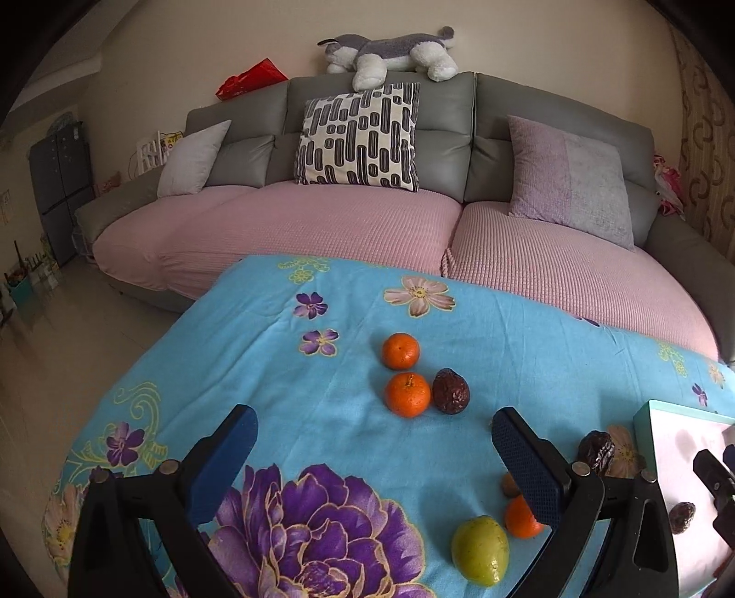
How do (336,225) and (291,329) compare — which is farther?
(336,225)

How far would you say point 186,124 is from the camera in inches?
41.70

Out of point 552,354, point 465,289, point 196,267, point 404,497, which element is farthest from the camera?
point 196,267

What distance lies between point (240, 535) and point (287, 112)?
135.5cm

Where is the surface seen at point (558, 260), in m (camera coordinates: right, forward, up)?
(0.349, 0.437, 0.121)

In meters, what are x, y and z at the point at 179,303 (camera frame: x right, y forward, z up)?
(-0.570, 0.691, 0.061)

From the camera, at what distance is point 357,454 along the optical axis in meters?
0.199

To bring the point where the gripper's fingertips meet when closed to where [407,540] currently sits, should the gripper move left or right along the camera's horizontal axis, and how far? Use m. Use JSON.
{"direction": "right", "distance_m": 0.023}

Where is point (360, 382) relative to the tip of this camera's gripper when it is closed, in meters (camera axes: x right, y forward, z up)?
(-0.011, 0.121, -0.018)

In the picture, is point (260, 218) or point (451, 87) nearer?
point (260, 218)

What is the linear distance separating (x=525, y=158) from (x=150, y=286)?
1192mm

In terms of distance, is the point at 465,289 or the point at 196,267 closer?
the point at 465,289

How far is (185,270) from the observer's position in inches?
23.18

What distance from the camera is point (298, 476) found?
0.594 ft

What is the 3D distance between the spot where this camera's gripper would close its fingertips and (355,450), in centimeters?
9.6

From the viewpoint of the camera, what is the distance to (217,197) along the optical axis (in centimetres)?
82.5

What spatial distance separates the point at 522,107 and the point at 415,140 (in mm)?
415

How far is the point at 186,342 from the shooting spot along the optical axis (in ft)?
0.899

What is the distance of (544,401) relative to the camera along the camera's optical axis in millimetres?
228

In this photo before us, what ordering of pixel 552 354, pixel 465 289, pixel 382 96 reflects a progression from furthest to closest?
pixel 382 96
pixel 465 289
pixel 552 354

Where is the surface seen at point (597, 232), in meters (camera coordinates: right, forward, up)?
(0.590, 0.534, 0.239)

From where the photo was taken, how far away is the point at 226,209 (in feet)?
2.171

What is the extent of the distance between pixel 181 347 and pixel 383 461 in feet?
0.816

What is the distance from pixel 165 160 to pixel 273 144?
1036 mm

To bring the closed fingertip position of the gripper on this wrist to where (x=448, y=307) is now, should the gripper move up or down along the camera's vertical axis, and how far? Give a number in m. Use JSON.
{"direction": "up", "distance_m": 0.055}

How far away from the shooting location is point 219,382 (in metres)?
0.239

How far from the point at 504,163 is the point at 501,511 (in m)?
0.896
